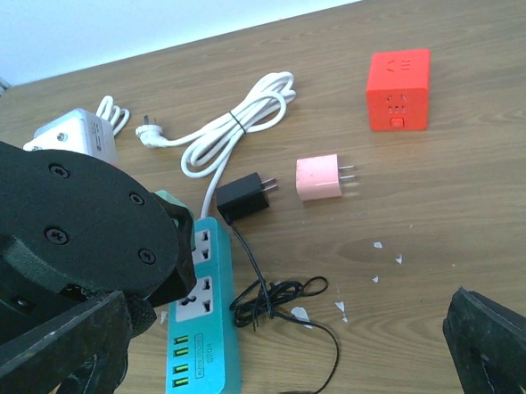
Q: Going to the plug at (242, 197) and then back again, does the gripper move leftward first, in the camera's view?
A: Yes
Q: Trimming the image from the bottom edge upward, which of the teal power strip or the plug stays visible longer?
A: The plug
